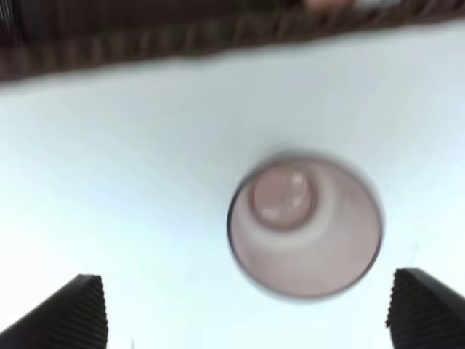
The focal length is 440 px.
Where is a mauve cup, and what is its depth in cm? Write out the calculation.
Pixel: (306, 221)
Edge pixels: (227, 224), (382, 231)
Apparent size = √((382 - 227)² + (231 - 224)²) = 155 px
Physical size ≈ 9.9 cm
Depth = focal length · physical size / apparent size = 440 · 9.9 / 155 = 28.1 cm
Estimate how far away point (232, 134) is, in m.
0.284
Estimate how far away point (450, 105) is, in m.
0.283
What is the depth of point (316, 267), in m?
0.283
